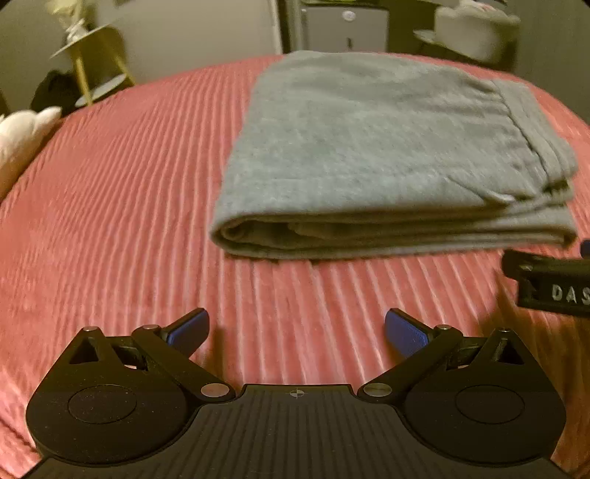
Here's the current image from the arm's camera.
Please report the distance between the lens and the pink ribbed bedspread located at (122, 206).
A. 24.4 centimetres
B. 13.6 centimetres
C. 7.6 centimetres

A

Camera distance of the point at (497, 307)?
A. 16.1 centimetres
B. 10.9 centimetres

A

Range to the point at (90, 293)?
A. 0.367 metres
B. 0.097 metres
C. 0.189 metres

C

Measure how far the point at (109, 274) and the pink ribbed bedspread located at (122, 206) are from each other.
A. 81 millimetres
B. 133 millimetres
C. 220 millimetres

A

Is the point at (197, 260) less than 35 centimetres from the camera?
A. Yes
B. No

A

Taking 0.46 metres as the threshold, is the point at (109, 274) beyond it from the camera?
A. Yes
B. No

B

